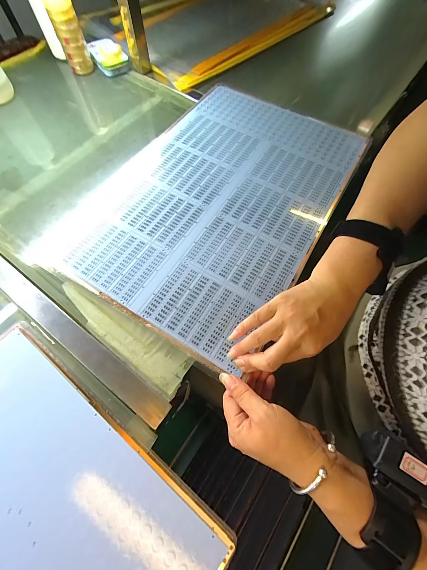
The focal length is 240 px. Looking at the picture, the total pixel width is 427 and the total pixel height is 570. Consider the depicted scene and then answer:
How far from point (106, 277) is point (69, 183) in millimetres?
199

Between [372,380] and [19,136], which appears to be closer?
[372,380]

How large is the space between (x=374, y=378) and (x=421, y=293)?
0.122m

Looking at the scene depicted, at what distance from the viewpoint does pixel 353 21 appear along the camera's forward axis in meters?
1.726

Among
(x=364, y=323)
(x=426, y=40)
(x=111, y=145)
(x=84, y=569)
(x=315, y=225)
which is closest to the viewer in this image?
(x=364, y=323)

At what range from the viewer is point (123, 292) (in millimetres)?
332

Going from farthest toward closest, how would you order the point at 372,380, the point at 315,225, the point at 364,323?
the point at 315,225 → the point at 364,323 → the point at 372,380

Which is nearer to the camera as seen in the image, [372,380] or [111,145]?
[372,380]

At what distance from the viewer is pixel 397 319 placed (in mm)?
288

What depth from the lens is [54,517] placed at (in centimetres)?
124.4

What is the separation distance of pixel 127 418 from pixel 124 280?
6.79 inches

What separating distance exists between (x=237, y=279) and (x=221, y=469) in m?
0.516

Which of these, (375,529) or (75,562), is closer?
(375,529)

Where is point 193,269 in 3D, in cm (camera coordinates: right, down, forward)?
(-2.9, -2.3, 35.2)

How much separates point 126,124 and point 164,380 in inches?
18.36

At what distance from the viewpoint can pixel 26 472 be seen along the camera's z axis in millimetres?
1276

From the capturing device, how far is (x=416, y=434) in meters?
0.256

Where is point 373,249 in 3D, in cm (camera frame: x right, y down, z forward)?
(16.9, -3.8, 25.7)

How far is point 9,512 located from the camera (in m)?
1.162

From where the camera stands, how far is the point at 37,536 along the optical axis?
1.178m

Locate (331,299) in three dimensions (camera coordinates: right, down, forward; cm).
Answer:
(12.8, 1.6, 26.3)

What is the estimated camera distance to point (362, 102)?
121.4cm

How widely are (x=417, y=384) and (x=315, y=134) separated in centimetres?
46.3
